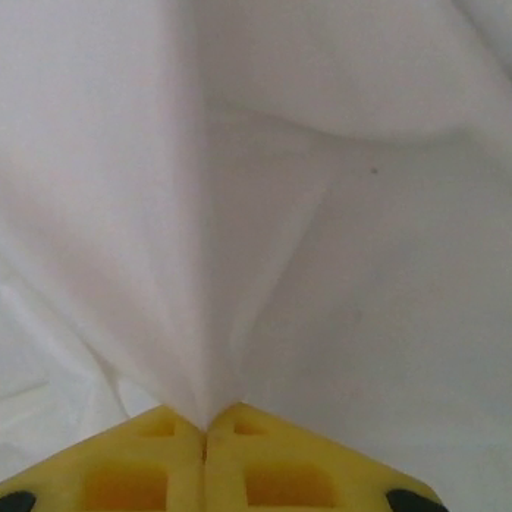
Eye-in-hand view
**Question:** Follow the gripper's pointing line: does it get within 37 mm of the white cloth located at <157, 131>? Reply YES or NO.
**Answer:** YES.

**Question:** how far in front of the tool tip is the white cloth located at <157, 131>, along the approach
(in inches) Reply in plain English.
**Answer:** Looking down the gripper's axis, the fingertips are behind the white cloth located at <157, 131> by 4.0 in.

